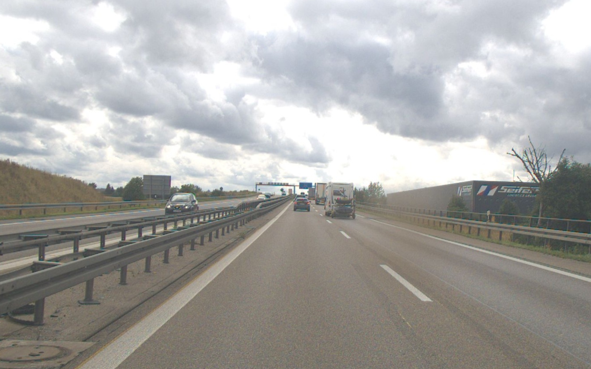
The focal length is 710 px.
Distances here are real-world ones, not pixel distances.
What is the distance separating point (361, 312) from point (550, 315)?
2566mm

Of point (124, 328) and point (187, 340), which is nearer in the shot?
point (187, 340)

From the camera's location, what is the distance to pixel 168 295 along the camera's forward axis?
37.1 ft

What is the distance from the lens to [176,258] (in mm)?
17557

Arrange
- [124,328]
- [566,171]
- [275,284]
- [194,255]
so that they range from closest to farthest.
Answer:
1. [124,328]
2. [275,284]
3. [194,255]
4. [566,171]

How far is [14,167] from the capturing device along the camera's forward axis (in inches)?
3128

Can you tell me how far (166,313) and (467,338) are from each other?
3945 millimetres

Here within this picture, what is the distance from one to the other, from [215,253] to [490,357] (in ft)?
44.3

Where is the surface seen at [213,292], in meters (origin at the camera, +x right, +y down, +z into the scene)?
(-1.33, 1.67, 11.56)

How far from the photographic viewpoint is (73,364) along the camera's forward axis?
655cm

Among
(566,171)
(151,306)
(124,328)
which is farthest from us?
(566,171)

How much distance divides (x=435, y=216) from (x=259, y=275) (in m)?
34.8

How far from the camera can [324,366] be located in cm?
652

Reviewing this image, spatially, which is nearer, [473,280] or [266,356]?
[266,356]

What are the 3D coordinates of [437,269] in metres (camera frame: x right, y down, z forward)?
(3.19, 1.82, 15.88)

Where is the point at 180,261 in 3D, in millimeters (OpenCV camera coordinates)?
(-2719, 1745, 16994)

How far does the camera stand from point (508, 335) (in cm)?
803

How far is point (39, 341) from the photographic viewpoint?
7.53 metres

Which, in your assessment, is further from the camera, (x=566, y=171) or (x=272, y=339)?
(x=566, y=171)

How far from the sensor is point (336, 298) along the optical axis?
10980 millimetres

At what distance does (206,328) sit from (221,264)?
26.6 ft

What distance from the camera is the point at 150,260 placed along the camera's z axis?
14466mm

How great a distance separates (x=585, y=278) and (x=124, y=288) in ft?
29.9
